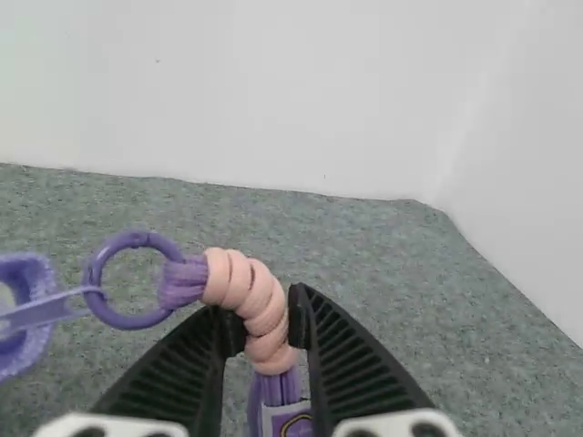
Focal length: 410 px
how far apart pixel column 312, row 157 and pixel column 430, row 21
Measure in inches. Use a full sentence.
A straight line from pixel column 312, row 157 to pixel column 430, row 21 would be 9 inches long.
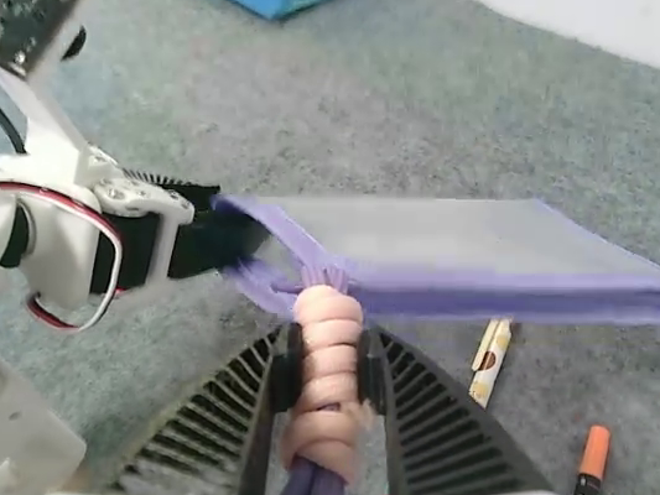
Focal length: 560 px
how far apart pixel column 414, row 407 and pixel column 221, row 157
Measure in inches. Use a full sentence.
A straight line from pixel column 414, row 407 to pixel column 221, row 157 would be 14 inches long.
